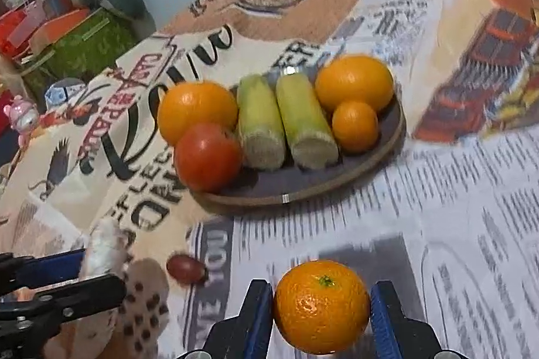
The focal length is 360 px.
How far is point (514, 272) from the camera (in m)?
0.185
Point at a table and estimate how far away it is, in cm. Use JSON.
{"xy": [533, 226], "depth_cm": 20.0}
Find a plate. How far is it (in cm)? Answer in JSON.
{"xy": [363, 167], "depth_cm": 23.9}
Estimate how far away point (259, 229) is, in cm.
24.5
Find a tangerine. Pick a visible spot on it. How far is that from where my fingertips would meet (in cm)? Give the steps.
Where the fingertips would meet: pixel (320, 304), depth ≈ 12.9 cm
Tangerine: pixel (320, 305), depth ≈ 11.1 cm
Ahead = object depth − fingertip depth = 11.1 − 12.9 = -1.8 cm
Right of the fingertips ≈ 0.0 cm
Down from the fingertips ≈ -0.5 cm
Distance = √(ahead² + right² + down²) = √((-1.8)² + 0.0² + (-0.5)²) = 1.9 cm
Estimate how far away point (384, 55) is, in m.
0.365
